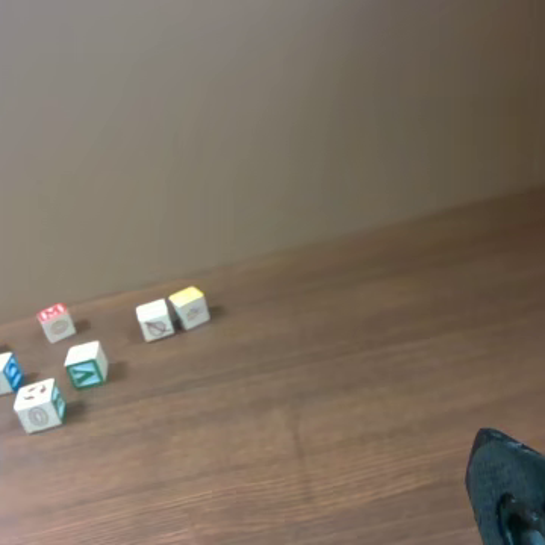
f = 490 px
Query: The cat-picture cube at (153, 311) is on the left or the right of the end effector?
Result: left
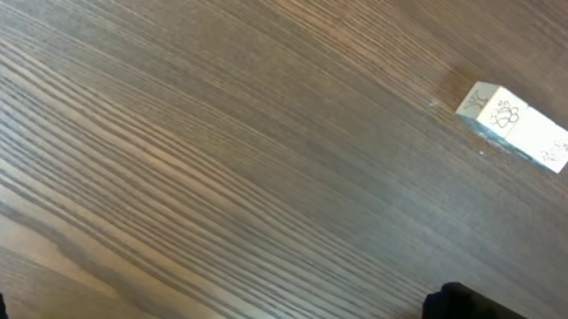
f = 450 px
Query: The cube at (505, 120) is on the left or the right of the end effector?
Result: right
